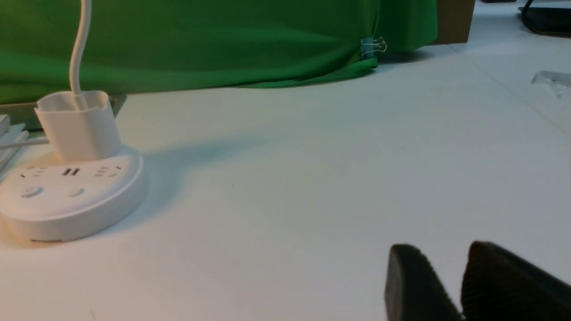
(1) What distance is pixel <56, 278> from the camera at (cm)? Leave out the unit.
Solution: 32.4
(2) What distance is pixel <411, 47> from the camera at (cm)? Leave out the unit.
Solution: 66.5
(3) What distance is pixel <192, 249> from the camera at (cm)? Leave out the unit.
Solution: 34.4
